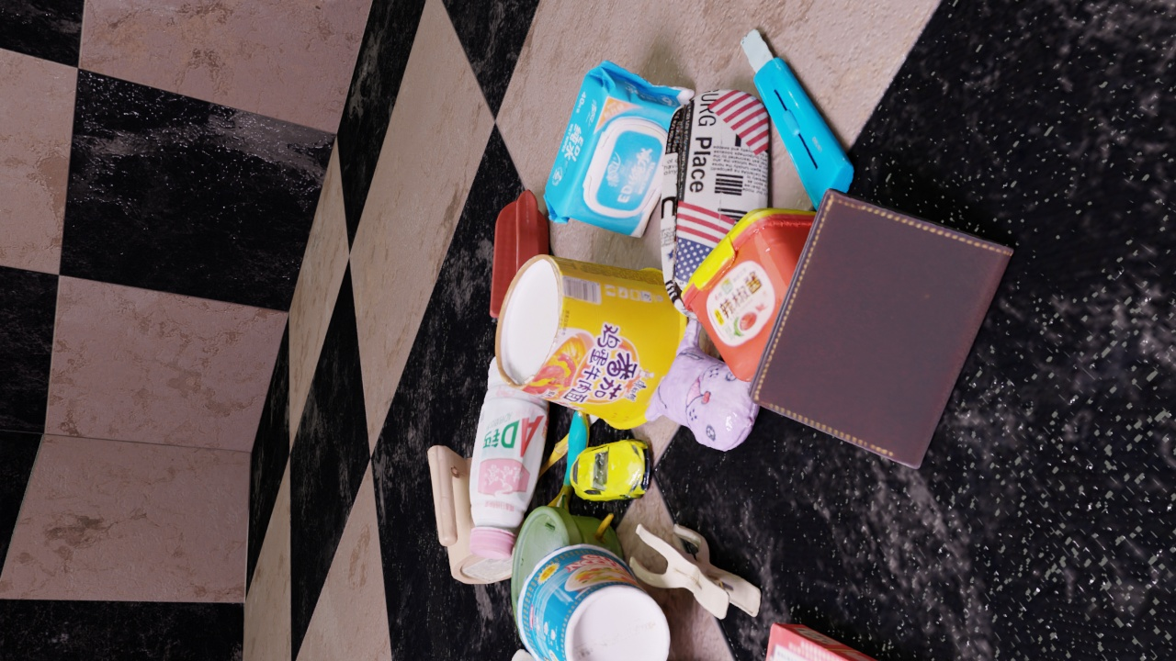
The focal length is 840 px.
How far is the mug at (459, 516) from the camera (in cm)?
84.6
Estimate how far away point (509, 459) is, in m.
0.775
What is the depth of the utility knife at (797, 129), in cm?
57.5
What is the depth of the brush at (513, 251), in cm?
91.0
